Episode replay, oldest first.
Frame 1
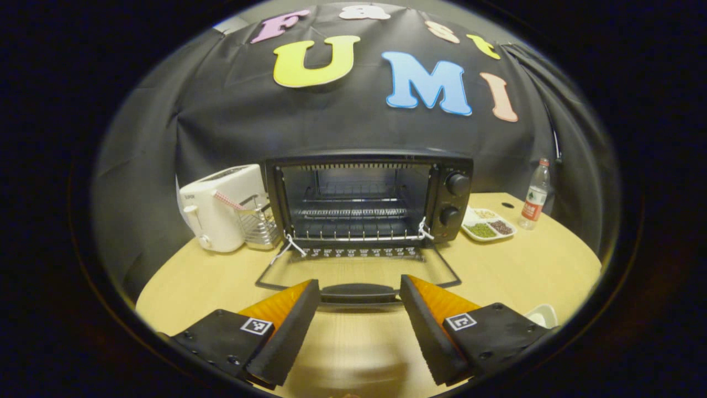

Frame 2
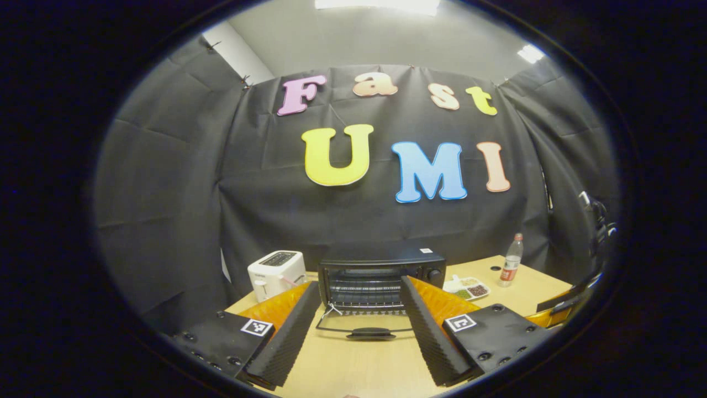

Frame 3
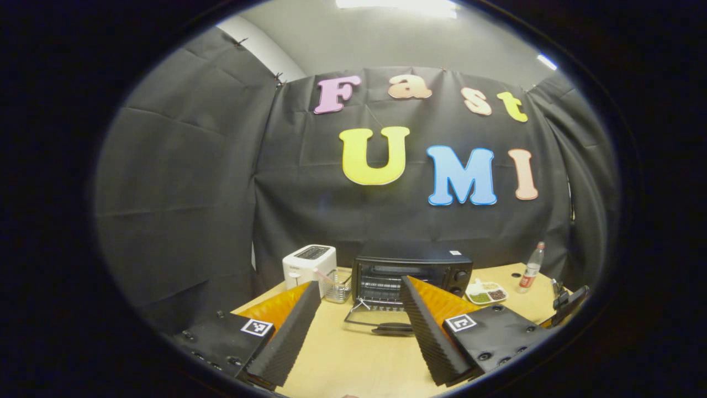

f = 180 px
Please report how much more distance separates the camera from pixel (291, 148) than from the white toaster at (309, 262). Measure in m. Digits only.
0.393
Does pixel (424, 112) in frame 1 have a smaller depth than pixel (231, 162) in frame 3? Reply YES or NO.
YES
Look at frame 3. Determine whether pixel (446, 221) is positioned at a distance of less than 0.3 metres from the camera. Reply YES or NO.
NO
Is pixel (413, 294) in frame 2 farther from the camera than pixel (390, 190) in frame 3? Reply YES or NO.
NO
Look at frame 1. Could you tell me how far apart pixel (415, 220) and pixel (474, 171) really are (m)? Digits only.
0.504
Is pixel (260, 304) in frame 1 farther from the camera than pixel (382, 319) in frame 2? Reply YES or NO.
NO
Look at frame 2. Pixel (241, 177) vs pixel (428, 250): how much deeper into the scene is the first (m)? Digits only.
0.300
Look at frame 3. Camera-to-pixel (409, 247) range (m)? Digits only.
0.608
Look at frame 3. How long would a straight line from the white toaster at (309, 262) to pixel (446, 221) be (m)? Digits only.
0.634
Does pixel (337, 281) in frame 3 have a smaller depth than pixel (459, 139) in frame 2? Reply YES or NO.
YES
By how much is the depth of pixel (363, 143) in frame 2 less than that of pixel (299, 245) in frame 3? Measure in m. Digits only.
0.131
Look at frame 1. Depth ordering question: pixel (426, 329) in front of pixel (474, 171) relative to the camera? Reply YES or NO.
YES
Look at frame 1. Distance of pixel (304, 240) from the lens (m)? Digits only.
0.317
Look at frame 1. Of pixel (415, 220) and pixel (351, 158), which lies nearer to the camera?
pixel (351, 158)
